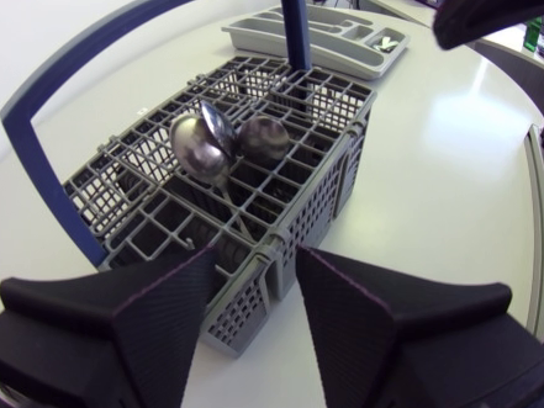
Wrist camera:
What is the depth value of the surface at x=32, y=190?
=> 32.5 cm
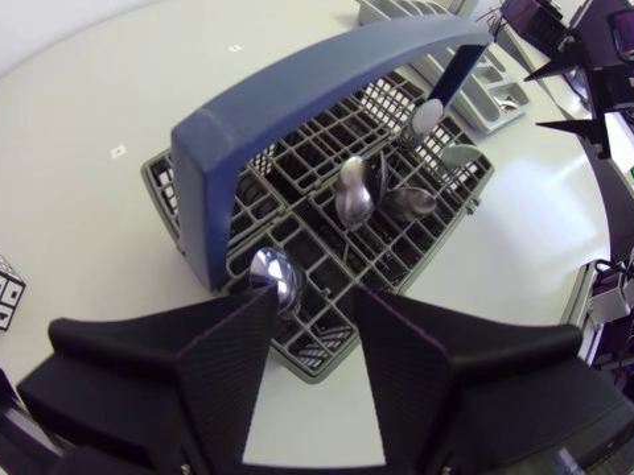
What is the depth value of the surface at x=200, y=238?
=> 8.6 cm
